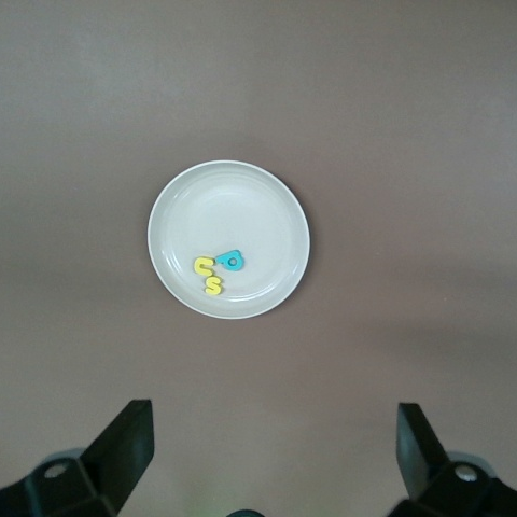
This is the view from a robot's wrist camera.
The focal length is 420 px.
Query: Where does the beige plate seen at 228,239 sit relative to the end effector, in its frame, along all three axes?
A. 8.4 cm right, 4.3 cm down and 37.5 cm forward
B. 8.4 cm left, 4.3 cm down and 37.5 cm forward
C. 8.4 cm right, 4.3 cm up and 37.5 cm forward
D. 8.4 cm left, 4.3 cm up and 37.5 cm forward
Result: D
